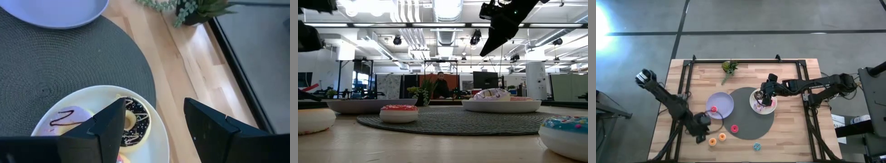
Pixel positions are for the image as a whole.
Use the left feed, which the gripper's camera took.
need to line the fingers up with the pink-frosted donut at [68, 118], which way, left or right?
left
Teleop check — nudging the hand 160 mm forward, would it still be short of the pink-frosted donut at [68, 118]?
No.
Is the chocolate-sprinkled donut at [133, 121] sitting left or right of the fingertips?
left
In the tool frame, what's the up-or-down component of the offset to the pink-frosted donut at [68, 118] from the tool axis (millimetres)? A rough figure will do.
down 59
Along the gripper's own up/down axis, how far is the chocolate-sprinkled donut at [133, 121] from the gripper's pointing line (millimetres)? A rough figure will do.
down 78
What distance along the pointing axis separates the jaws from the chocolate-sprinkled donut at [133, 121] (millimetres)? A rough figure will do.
89
